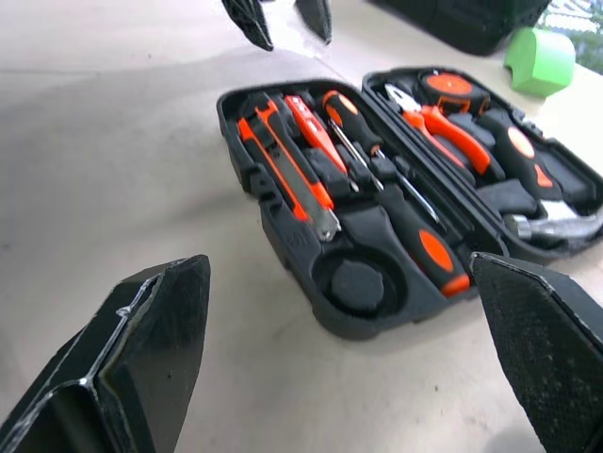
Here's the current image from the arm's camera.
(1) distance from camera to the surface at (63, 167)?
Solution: roughly 0.277 metres
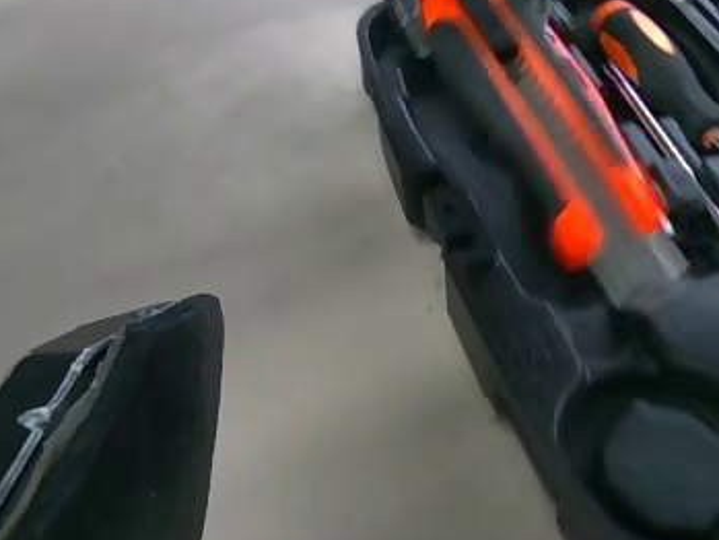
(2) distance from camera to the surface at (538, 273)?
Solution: roughly 0.245 metres
